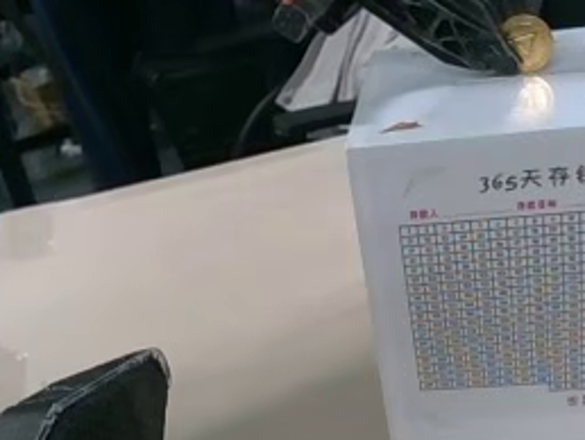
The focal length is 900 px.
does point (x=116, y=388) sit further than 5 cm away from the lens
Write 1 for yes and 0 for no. 1
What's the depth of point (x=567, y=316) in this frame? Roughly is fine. Roughly 33 cm
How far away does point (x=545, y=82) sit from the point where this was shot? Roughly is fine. Roughly 34 cm
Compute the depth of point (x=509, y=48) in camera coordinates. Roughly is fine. Roughly 36 cm
